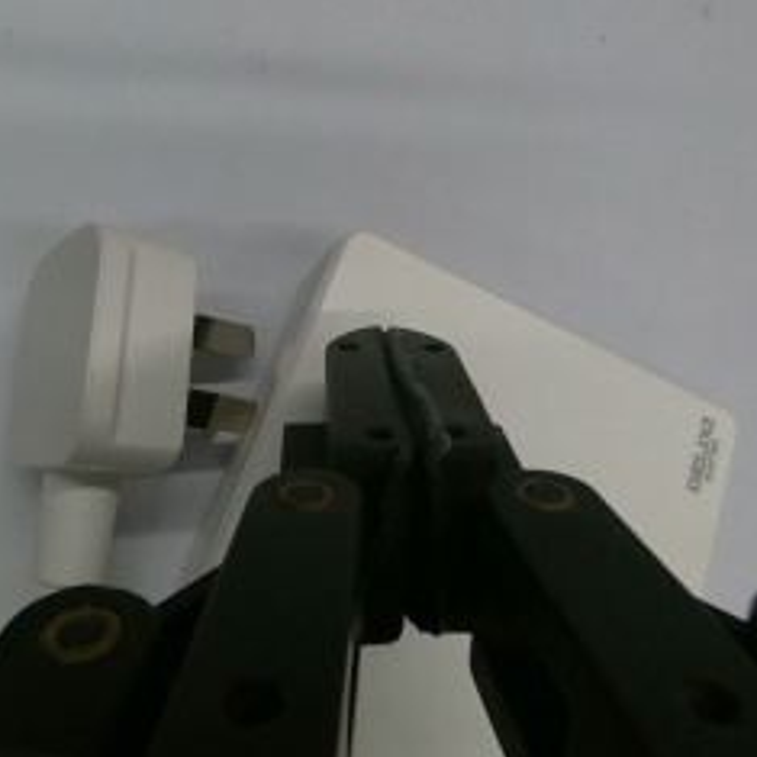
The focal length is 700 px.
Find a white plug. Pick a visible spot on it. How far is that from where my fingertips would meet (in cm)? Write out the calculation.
Where the fingertips would meet: pixel (397, 396), depth: about 11.2 cm
White plug: pixel (104, 401), depth: about 9.5 cm
Forward = object depth - fingertip depth = 9.5 - 11.2 = -1.7 cm
Right of the fingertips: about -4.1 cm
Down from the fingertips: about 0.0 cm
Total distance = sqrt(forward^2 + right^2 + down^2) = sqrt((-1.7)^2 + (-4.1)^2 + 0.0^2) = 4.4 cm
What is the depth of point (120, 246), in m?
0.098
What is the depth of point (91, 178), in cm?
13.3
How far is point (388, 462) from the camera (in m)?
0.078
